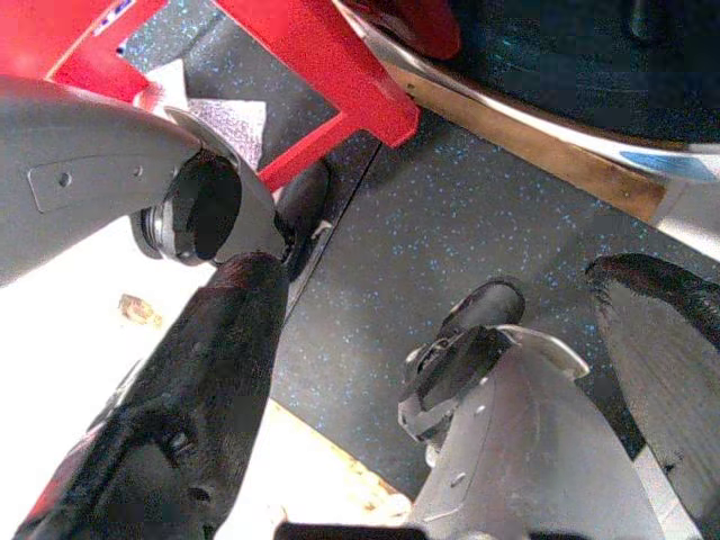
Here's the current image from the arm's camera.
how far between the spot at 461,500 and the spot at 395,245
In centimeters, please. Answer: 48.9 centimetres
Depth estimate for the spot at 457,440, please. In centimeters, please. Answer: 19.7 centimetres
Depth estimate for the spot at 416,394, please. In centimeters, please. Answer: 28.9 centimetres
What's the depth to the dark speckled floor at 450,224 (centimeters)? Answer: 60.6 centimetres
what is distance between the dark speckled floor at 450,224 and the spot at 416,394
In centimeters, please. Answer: 35.4 centimetres
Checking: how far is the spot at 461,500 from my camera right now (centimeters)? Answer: 14.7 centimetres
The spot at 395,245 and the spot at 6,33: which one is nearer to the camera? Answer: the spot at 6,33
